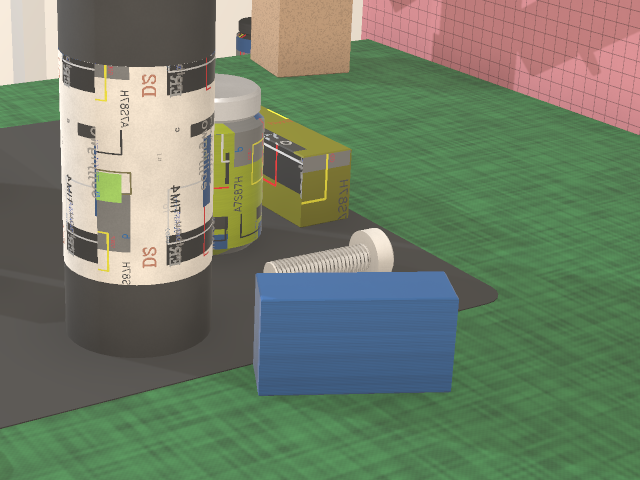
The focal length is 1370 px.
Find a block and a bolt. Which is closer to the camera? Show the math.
Block: at (354, 333), depth ≈ 65.2 cm
Bolt: at (351, 258), depth ≈ 77.5 cm
Depths: 65.2 < 77.5
Closer: block
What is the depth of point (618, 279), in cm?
81.3
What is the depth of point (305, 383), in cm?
65.9
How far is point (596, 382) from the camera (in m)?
0.69
